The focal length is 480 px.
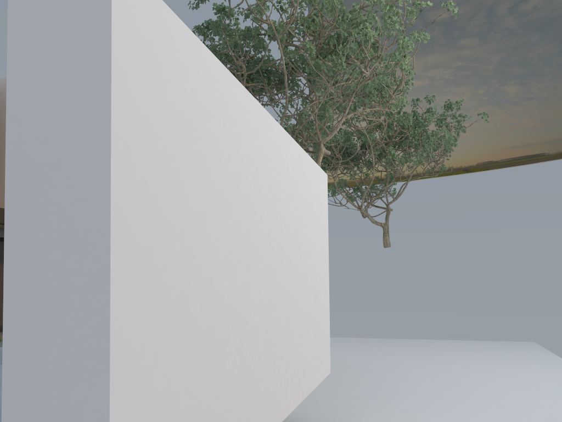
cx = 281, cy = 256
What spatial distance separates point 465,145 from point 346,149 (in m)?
6.01

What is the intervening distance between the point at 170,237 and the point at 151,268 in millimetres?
215

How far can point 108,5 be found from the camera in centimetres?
181

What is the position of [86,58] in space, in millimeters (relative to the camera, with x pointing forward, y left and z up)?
(1826, 733, 746)

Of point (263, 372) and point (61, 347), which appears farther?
point (263, 372)

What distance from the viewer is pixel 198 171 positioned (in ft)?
8.12

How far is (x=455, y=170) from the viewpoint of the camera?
17.8 meters

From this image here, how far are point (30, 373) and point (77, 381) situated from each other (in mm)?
212

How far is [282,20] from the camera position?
7073 millimetres

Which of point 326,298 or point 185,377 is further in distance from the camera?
point 326,298

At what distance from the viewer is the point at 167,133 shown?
217 cm

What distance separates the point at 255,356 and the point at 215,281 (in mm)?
812

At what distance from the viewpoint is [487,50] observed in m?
17.2

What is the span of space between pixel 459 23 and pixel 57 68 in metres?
19.3

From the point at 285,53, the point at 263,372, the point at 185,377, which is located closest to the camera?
the point at 185,377

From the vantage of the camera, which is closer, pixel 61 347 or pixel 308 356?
pixel 61 347

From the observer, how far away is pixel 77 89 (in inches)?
72.1

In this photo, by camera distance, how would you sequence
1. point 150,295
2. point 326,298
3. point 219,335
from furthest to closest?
1. point 326,298
2. point 219,335
3. point 150,295

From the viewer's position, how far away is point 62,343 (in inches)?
71.0

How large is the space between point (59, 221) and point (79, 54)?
64 cm

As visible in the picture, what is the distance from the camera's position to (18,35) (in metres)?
1.92

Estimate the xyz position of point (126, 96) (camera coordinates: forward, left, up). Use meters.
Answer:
(1.88, 0.60, 0.62)

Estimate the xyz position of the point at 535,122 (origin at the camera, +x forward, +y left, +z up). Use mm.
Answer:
(16119, -8480, 4454)
